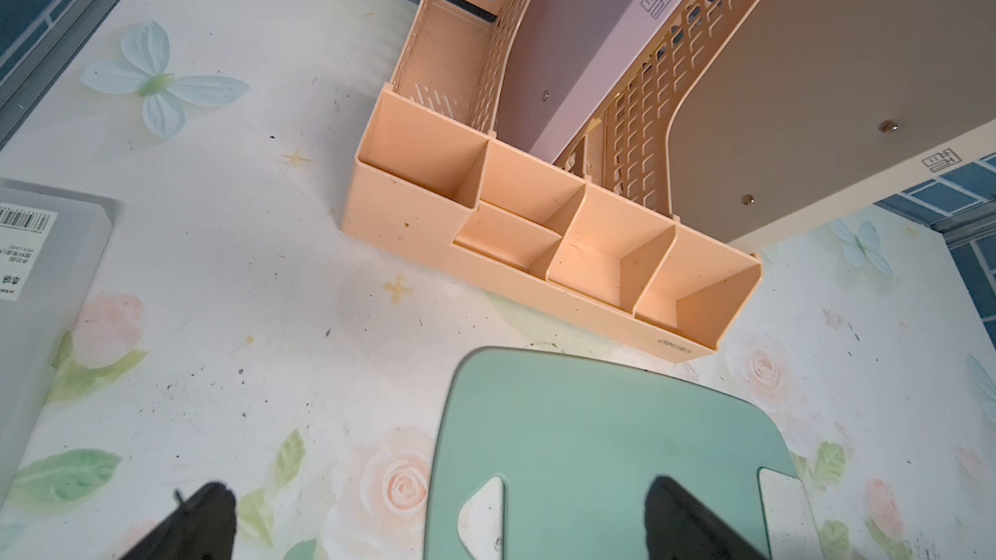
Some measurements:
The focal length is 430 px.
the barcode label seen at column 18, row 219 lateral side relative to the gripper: left
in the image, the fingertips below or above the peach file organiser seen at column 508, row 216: below
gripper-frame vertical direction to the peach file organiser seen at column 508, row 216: down
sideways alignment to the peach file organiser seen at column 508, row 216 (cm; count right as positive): +5
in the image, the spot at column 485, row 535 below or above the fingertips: below
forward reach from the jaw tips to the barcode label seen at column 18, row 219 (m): 0.18
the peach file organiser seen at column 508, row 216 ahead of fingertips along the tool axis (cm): 23
